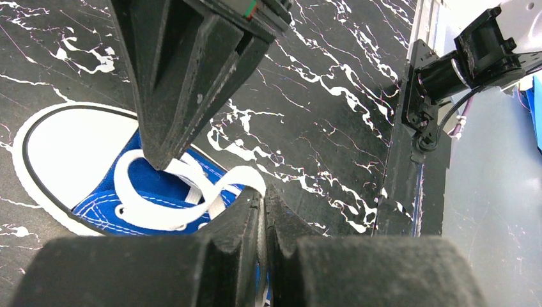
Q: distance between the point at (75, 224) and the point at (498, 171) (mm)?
656 millimeters

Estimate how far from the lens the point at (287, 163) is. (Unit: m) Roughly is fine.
0.28 meters

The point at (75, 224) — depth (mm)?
162 millimeters

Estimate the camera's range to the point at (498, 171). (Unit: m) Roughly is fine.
0.52 meters

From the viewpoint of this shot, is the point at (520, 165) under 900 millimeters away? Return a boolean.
true

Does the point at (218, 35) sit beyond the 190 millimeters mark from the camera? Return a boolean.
false

